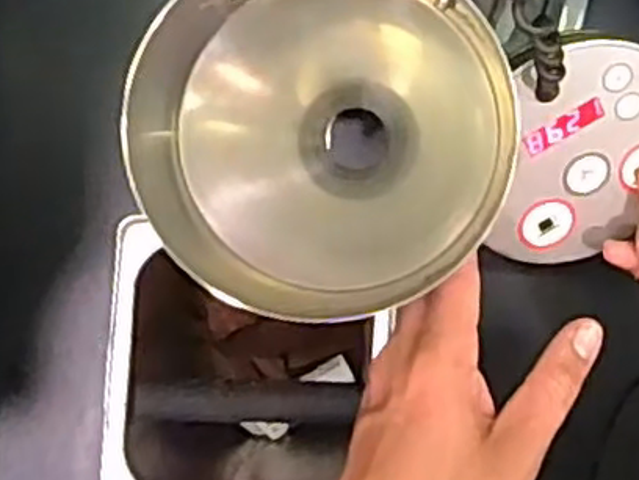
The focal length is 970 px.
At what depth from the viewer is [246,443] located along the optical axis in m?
0.70

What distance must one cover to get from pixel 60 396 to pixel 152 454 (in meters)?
0.07

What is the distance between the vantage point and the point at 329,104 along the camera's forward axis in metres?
0.44

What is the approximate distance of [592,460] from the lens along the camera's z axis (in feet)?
1.92

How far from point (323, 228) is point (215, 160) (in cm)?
5.6

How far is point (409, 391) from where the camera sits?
393mm

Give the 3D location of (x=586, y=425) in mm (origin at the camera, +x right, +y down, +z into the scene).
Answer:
(164, 115, 588)

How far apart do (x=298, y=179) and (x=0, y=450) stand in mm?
291

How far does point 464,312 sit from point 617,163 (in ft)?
0.37

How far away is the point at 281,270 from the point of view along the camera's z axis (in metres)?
0.45

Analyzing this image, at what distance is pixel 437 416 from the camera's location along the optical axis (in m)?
0.39

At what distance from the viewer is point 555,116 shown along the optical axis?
0.43 metres

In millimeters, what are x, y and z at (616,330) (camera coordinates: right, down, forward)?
(182, 57, 578)

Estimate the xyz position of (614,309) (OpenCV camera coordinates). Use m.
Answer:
(0.180, 0.044, 0.576)

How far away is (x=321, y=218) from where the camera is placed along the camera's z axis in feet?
1.48

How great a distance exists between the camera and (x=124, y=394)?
0.61 m
